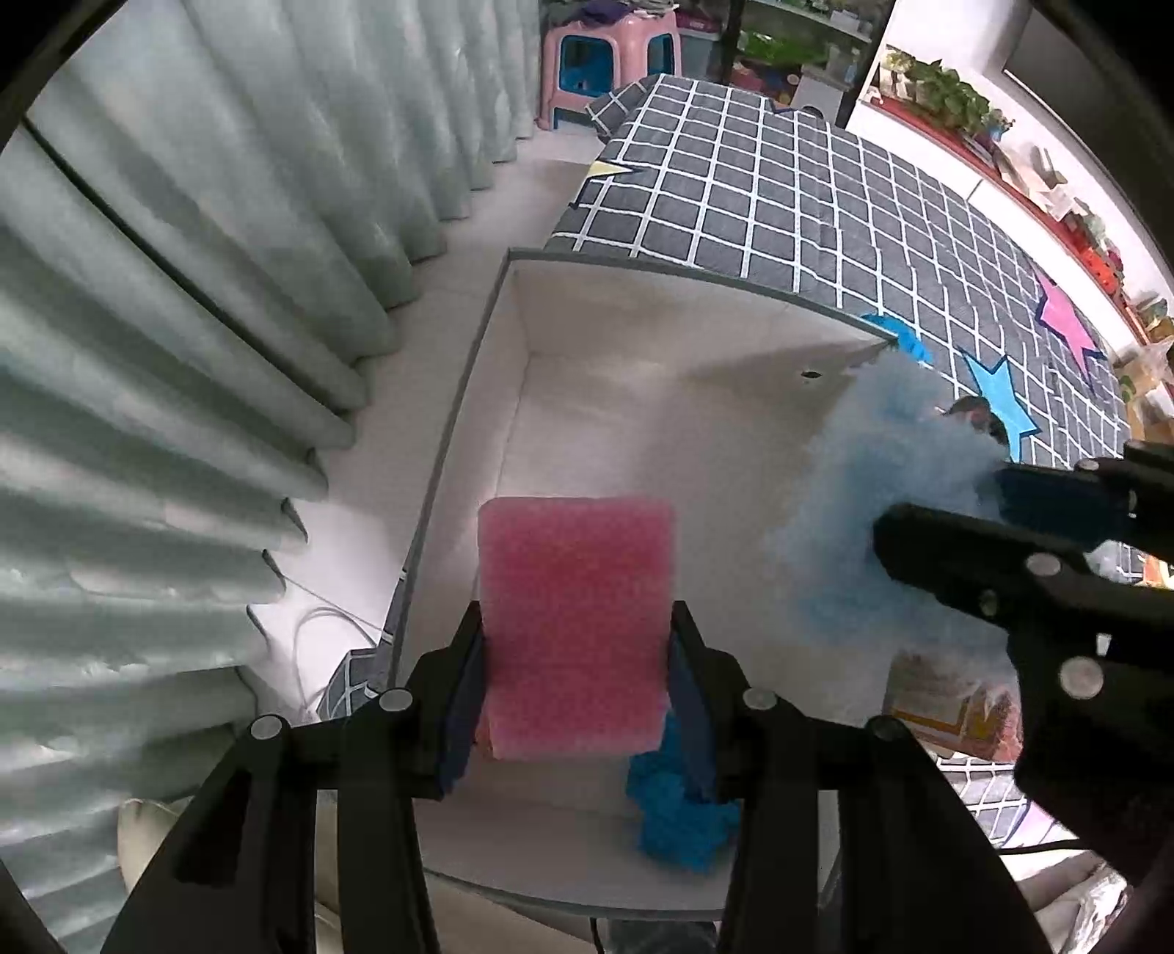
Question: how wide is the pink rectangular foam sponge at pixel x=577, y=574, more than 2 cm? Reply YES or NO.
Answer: YES

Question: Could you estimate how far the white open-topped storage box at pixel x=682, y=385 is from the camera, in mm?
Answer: 270

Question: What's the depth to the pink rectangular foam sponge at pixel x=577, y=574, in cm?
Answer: 10

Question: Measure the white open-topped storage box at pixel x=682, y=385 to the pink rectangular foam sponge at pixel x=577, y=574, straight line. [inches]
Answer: 8

